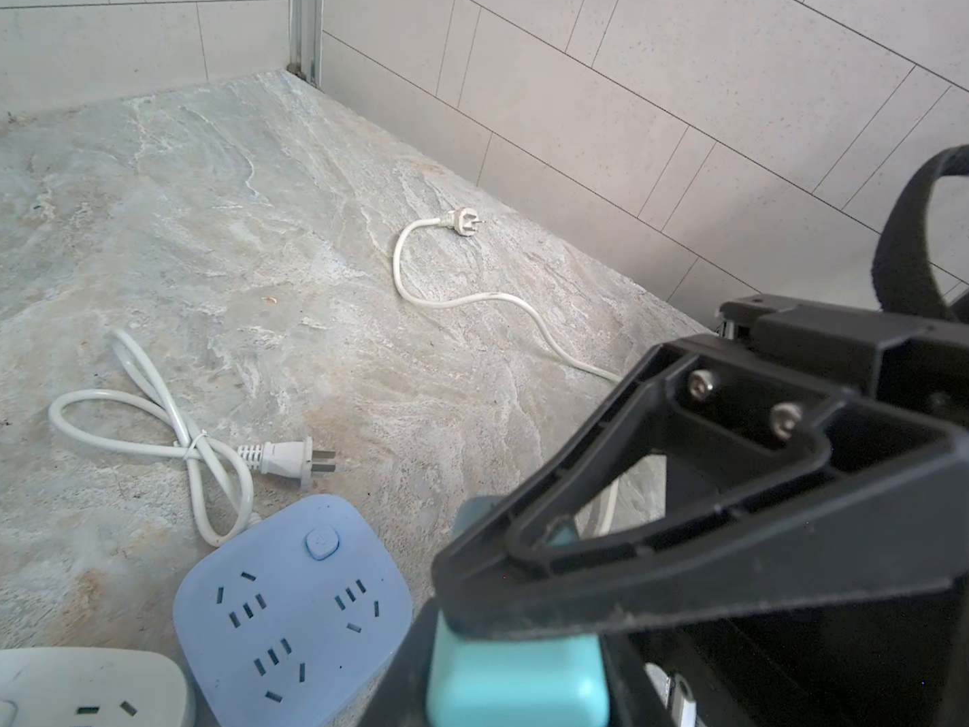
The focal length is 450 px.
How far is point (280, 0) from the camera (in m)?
0.63
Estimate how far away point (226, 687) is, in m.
0.21
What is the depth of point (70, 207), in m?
0.38
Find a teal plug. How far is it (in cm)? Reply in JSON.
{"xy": [528, 689], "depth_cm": 6.5}
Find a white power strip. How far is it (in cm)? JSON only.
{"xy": [20, 695], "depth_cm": 18.7}
